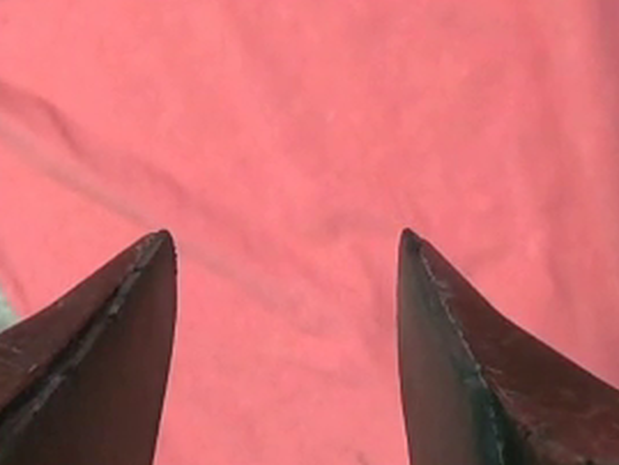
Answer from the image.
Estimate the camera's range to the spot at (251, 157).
About 30.0 cm
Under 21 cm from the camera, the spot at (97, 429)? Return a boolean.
True
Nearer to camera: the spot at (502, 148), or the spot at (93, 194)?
The spot at (502, 148)
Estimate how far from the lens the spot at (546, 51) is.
About 25.1 cm
